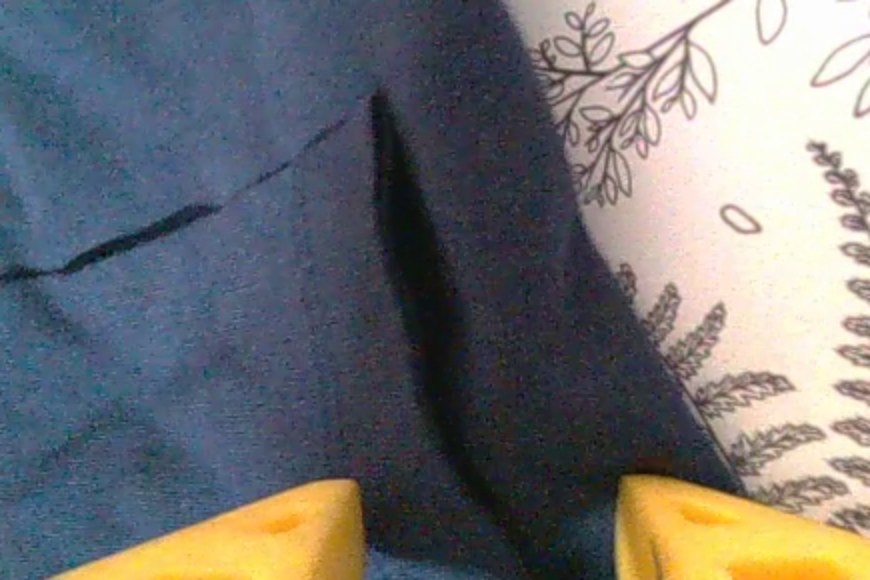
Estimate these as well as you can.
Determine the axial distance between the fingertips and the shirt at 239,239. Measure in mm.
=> 38 mm.
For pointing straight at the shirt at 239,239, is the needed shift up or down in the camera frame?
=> Up.
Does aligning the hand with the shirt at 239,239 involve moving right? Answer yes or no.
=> No.
